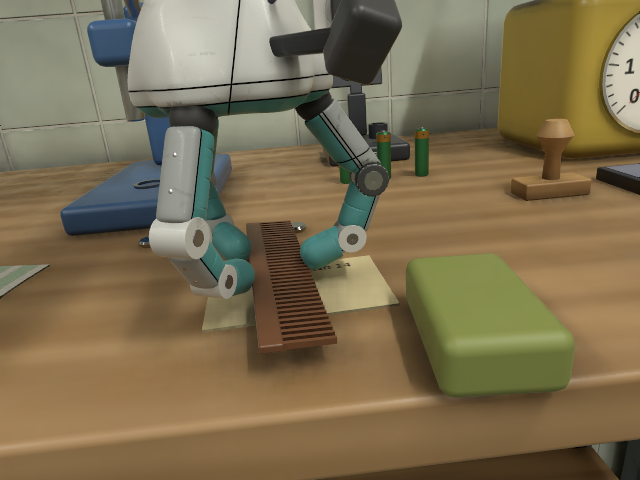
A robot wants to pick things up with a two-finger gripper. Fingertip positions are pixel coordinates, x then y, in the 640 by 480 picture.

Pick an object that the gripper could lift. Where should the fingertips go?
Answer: [[389, 349], [578, 347]]

